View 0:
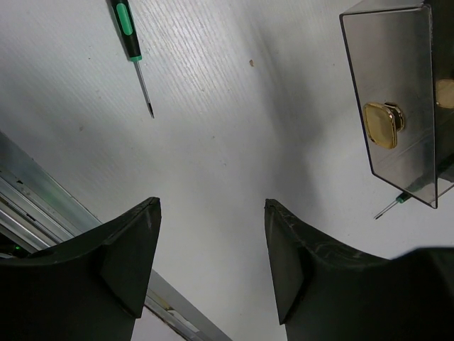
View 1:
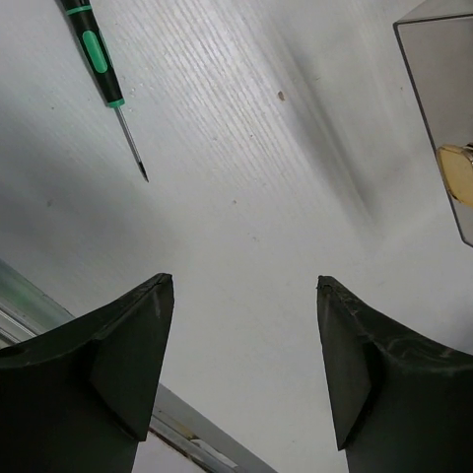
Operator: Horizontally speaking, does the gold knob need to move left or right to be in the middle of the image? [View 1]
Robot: left
